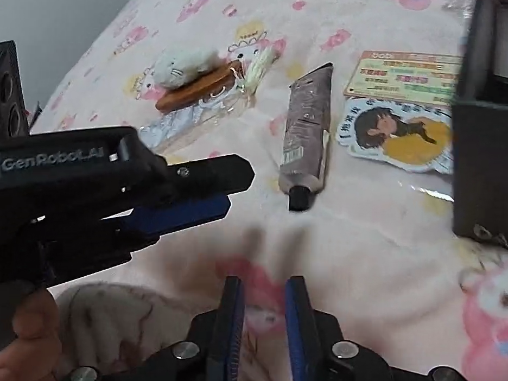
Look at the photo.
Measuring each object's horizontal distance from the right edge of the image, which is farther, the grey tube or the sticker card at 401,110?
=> the grey tube
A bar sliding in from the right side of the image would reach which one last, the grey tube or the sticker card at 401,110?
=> the grey tube
